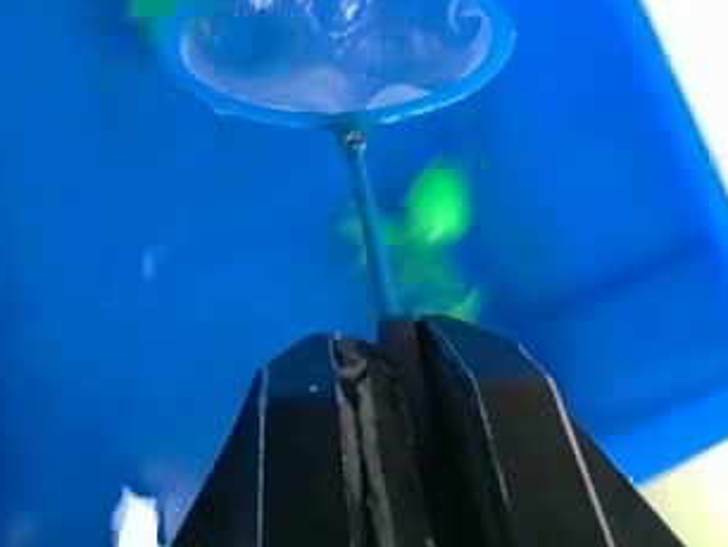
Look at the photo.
distant one of the spot at pixel (448, 84), the spot at pixel (220, 500)	The spot at pixel (448, 84).
the spot at pixel (236, 32) depth (from camera)	19.7 centimetres.
camera range to the spot at pixel (386, 334)	9.0 centimetres.
the spot at pixel (386, 334) ↔ the spot at pixel (472, 24) distance	12.7 centimetres.
